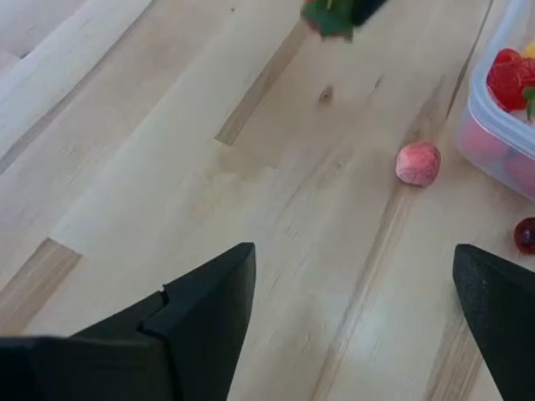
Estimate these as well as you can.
**Question:** After img = np.fliplr(img), which side of the small pink toy berry at (419, 158) is the red berry at (534, 234) on, left or right?
**Answer:** Left

**Question:** Turning the camera which way, left or right, would fail to move the small pink toy berry at (419, 158) toward the centre of the frame?
**Answer:** Left

**Question:** Suppose a robot drags the red berry at (534, 234) a little to the right. Relative to the image, is that away from the centre or toward the centre?
**Answer:** Away from the centre

